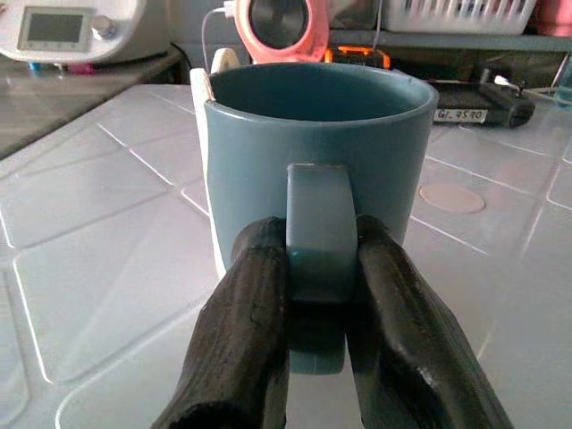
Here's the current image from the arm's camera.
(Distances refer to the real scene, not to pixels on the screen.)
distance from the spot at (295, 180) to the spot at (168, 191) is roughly 199 mm
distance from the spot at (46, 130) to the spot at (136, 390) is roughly 348 mm
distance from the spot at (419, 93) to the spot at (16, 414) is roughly 179 mm
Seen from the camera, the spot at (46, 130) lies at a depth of 377 mm.
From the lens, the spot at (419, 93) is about 137 mm away.
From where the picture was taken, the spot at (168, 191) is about 265 mm away.
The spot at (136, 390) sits 129 mm from the camera.
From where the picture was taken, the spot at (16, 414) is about 121 mm away.
